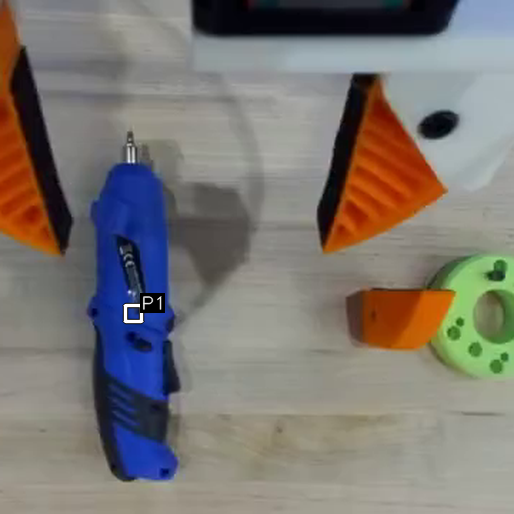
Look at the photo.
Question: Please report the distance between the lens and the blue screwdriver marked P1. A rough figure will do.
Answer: 13 inches

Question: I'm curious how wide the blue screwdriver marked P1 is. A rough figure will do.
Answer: 2 inches

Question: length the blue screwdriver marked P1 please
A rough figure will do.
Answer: 8 inches

